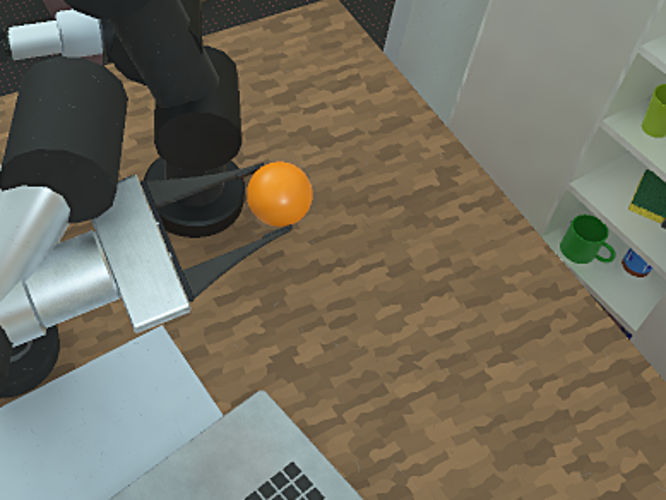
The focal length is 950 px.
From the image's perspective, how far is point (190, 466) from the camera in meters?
1.104

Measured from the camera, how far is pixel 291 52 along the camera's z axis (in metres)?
1.551

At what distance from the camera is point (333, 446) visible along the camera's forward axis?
3.817 ft

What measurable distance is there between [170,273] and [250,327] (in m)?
0.358

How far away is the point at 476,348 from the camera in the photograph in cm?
127.3

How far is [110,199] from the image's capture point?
2.751ft

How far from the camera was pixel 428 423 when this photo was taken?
1200 mm

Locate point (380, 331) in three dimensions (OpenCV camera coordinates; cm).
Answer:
(5.9, 10.4, 126.6)

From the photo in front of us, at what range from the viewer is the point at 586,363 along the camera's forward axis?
1.284 metres

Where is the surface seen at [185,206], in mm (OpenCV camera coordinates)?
(-200, -59, 1293)

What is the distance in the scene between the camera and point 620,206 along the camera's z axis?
7.095 feet

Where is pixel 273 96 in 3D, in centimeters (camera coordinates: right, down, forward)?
(-9.3, -23.9, 148.6)

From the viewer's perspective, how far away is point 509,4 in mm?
1730
